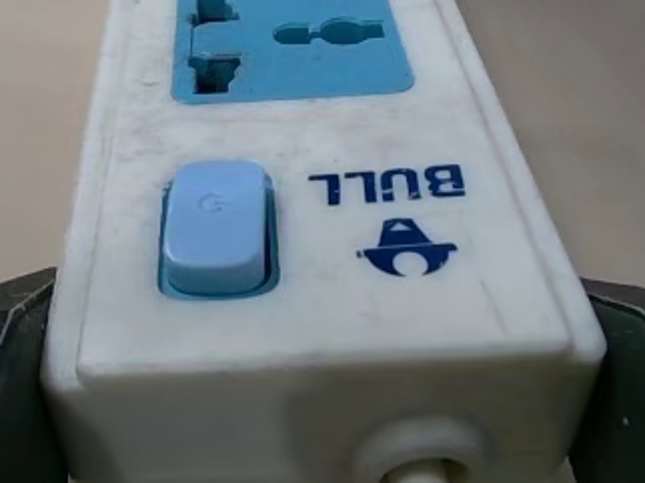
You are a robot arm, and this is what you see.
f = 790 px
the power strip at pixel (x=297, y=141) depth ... 9.6 centimeters.
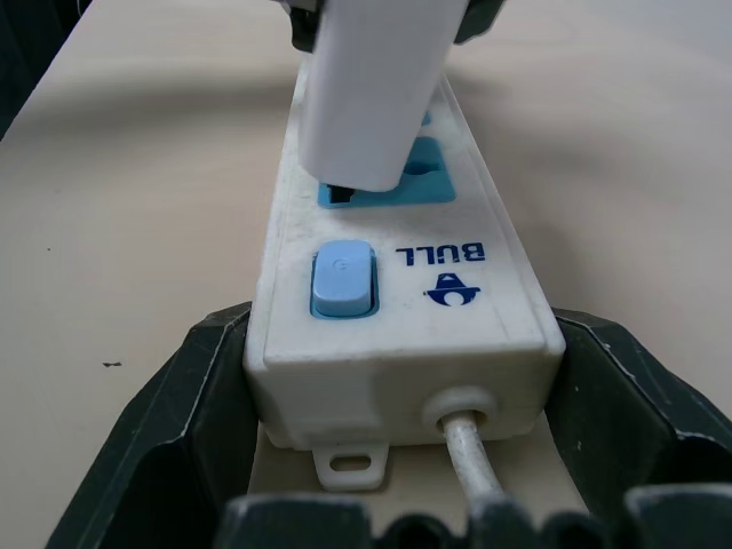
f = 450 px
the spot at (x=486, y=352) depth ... 7.3 centimeters.
